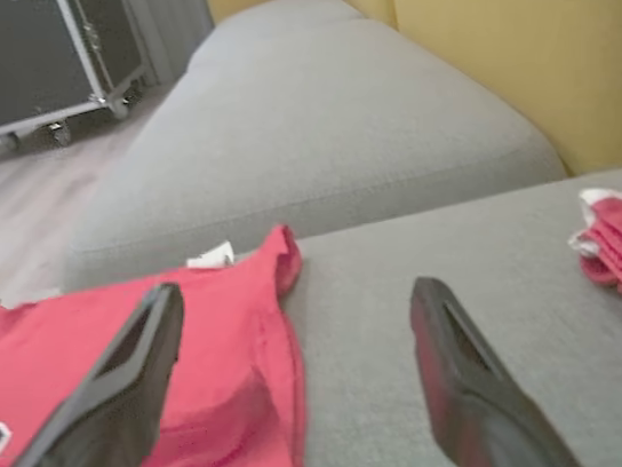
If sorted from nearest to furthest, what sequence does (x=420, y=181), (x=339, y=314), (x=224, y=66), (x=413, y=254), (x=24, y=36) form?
(x=339, y=314) < (x=413, y=254) < (x=420, y=181) < (x=224, y=66) < (x=24, y=36)

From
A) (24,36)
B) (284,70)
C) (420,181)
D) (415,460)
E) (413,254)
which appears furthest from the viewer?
(24,36)

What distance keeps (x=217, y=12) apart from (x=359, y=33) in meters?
1.656

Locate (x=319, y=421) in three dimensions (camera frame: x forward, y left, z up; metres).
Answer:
(0.228, -0.003, -0.077)

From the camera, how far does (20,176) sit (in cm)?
229.8

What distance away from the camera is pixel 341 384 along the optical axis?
9.67 inches

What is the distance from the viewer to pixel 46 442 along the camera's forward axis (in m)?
0.071

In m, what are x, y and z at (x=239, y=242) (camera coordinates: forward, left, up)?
(0.566, 0.072, -0.009)

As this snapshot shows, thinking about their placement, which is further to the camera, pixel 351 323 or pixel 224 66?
pixel 224 66

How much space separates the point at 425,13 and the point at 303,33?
0.351 metres

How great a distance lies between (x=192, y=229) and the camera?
0.573m

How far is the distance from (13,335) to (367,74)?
2.152 ft

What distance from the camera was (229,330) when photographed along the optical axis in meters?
0.287

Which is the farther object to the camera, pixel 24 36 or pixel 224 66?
pixel 24 36

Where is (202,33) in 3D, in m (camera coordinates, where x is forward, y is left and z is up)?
(3.490, 0.669, 1.231)

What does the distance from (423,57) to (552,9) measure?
1.102 ft

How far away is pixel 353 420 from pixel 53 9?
2579 millimetres

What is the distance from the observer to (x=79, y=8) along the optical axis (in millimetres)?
2436

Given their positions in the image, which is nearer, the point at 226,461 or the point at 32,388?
the point at 226,461

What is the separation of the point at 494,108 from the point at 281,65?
53.2 centimetres

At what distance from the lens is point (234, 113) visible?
81.3 cm

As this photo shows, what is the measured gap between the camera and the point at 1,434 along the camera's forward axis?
0.257m

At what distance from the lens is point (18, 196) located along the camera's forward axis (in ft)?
6.651
